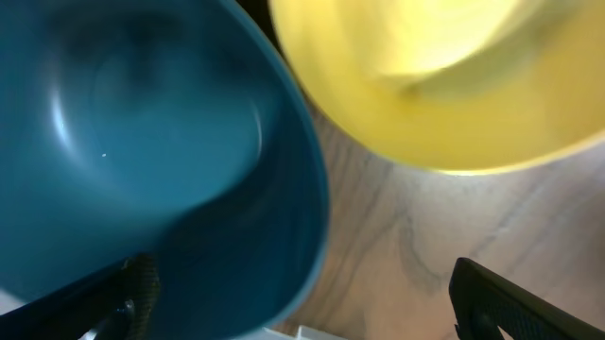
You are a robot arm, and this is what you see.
Ignoring sideways offset, the dark teal bowl @ (163, 164) is ahead of the fingertips along the gripper's pointing direction by 0.081 m.
To line the gripper up with the dark teal bowl @ (163, 164), it should move 0.075 m to the left and 0.003 m up.
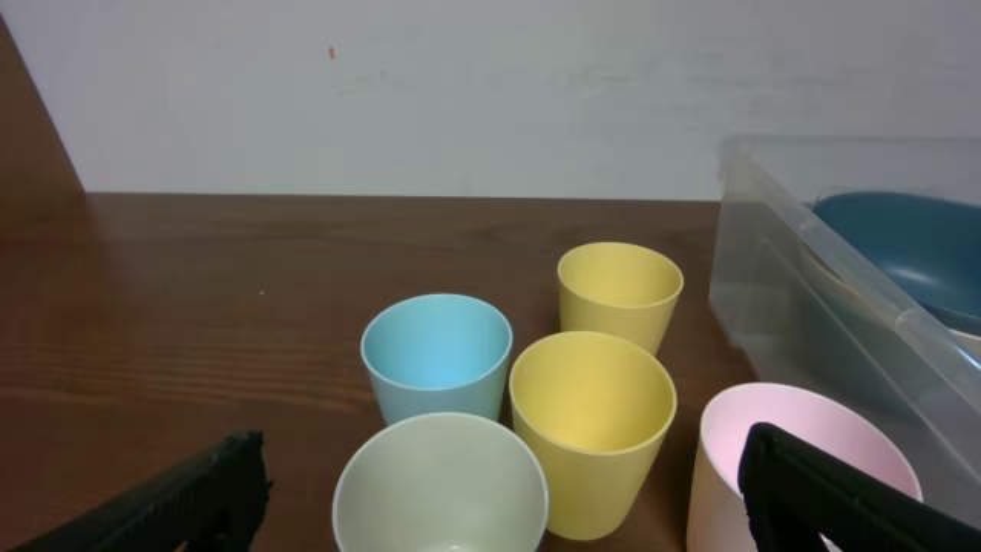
Ignoring sideways offset, the pink cup @ (794, 408) is ahead of the fingertips along the gripper's pointing direction by 0.105 m.
